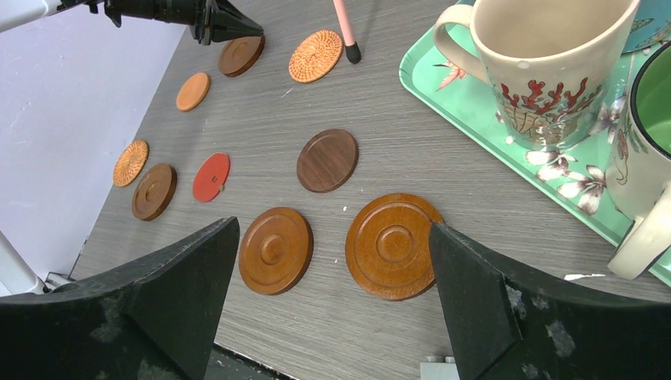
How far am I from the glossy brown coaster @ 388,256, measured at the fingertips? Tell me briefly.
21.3 centimetres from the fingertips.
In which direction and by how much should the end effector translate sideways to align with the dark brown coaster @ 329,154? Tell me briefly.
Something like 0.8 centimetres to the left.
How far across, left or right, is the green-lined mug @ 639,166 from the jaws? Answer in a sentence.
I'd say 18.4 centimetres to the right.
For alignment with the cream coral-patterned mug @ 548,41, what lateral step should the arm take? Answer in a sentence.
That's 17.7 centimetres to the right.
